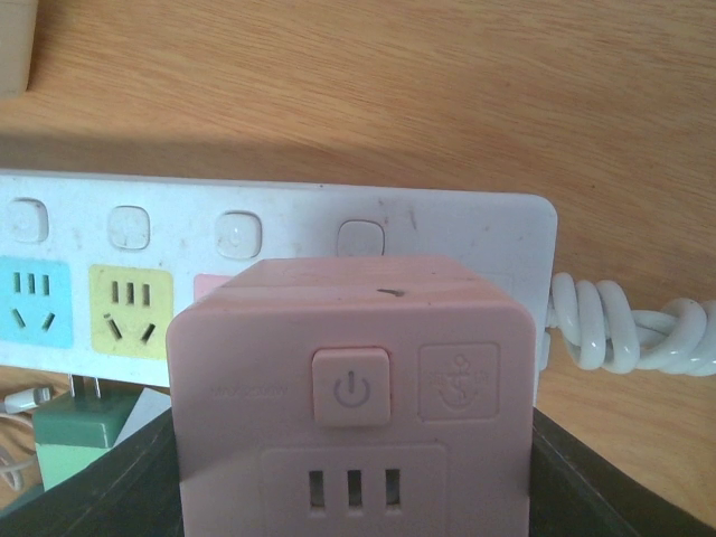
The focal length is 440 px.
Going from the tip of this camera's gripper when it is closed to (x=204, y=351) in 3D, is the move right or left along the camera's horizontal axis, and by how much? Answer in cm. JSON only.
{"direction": "left", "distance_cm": 2.4}

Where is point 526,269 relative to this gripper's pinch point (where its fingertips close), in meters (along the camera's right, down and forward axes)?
(0.053, -0.033, 0.041)

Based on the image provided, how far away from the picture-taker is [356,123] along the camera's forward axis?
168 mm

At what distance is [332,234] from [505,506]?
0.311ft

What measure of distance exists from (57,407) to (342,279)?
16.3cm

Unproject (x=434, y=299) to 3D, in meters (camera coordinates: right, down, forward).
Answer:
(0.013, 0.005, 0.069)

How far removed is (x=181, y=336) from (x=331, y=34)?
139mm

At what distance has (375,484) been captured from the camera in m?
0.069

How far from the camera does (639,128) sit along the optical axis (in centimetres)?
15.3

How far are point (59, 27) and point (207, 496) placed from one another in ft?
0.662

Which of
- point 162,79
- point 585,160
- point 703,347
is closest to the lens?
point 703,347

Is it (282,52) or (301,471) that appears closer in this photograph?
(301,471)

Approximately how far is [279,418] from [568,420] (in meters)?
0.145

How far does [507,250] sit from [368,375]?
0.086 m

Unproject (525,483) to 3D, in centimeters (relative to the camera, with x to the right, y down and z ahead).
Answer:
(2.8, 3.5, 7.0)

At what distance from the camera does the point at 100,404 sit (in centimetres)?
18.4

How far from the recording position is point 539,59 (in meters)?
0.155

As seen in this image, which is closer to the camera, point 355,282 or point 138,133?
point 355,282

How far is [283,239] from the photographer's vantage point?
0.148 metres

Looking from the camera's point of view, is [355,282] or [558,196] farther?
[558,196]

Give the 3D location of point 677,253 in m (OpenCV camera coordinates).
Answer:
(0.116, -0.004, 0.156)

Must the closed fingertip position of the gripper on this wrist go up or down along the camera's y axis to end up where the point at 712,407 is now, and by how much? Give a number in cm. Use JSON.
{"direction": "down", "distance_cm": 1.9}

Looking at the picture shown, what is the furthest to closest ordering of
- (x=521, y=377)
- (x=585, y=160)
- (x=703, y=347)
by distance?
1. (x=585, y=160)
2. (x=703, y=347)
3. (x=521, y=377)

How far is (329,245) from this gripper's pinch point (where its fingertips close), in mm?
65

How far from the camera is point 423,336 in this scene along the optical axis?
6.7 cm

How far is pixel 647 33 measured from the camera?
0.486 ft

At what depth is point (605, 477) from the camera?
60 millimetres
